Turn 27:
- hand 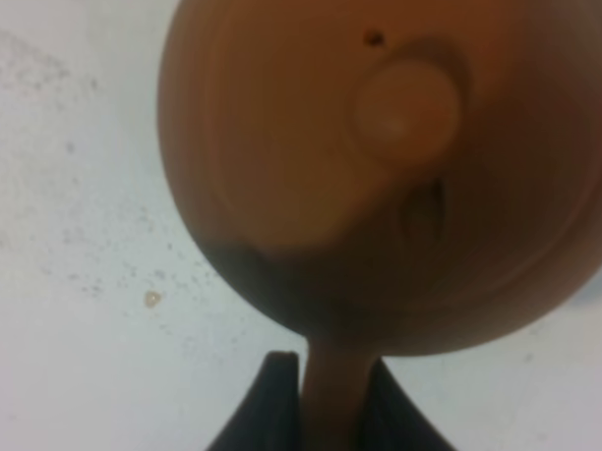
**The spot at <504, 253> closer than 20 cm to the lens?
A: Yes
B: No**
A

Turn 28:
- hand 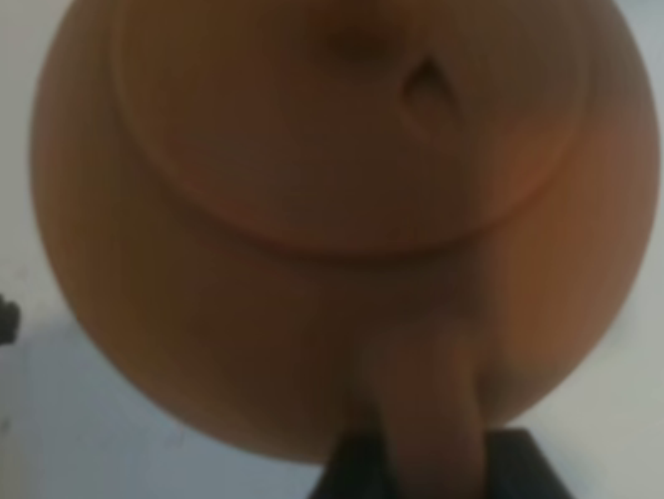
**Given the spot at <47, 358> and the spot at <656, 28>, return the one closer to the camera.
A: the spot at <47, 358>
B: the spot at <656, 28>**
A

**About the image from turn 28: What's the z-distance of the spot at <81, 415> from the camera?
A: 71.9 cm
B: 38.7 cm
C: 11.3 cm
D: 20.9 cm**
D

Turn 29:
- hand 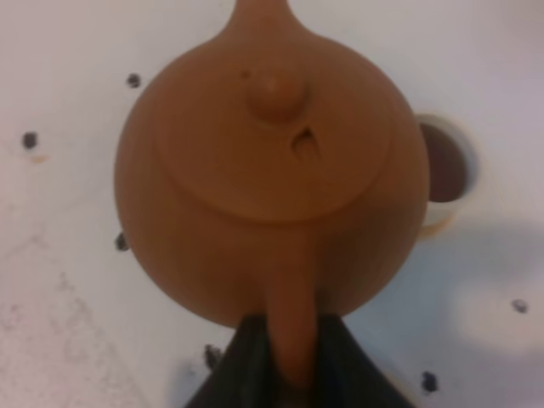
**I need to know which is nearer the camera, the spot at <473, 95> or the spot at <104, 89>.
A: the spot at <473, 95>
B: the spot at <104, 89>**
B

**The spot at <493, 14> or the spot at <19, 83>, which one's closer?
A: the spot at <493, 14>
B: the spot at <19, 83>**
B

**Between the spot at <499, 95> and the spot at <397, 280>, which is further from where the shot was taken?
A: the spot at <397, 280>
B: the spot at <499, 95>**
B

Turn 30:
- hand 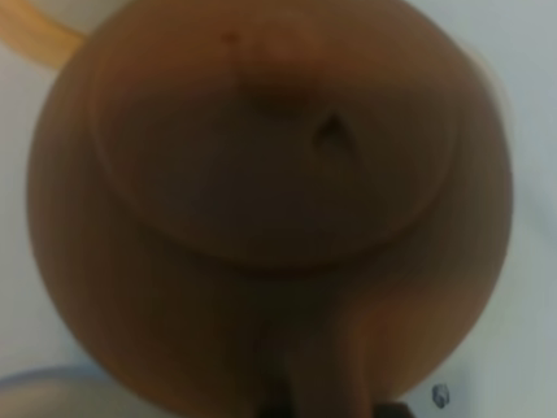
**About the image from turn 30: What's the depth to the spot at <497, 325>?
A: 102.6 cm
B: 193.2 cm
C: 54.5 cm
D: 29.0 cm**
D

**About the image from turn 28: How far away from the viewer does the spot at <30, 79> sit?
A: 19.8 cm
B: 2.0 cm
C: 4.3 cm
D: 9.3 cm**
A

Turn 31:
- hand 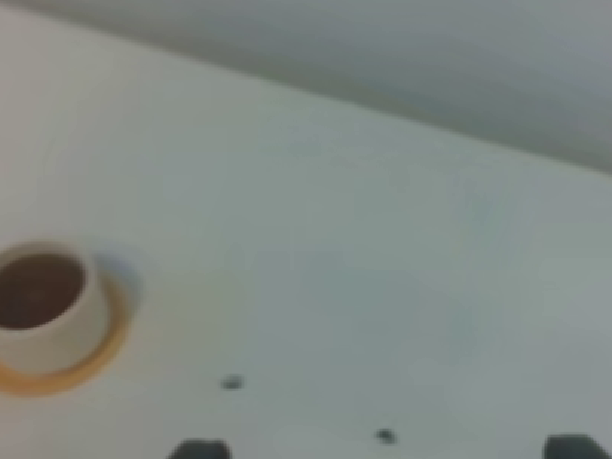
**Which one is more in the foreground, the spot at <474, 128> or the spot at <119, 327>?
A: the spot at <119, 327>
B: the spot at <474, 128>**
A

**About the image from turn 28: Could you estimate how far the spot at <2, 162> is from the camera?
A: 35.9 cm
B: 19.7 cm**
B

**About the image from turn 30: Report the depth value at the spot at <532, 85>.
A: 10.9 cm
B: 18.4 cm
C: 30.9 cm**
C

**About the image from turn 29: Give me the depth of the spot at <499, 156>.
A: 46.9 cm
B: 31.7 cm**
B

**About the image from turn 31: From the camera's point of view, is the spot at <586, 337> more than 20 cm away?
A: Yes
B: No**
A

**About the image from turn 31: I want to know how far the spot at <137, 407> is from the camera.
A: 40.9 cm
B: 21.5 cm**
A

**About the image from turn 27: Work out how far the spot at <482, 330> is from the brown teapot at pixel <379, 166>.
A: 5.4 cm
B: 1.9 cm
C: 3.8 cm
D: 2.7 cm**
A

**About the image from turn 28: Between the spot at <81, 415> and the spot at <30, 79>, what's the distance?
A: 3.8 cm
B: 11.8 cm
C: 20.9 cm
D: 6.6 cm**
D

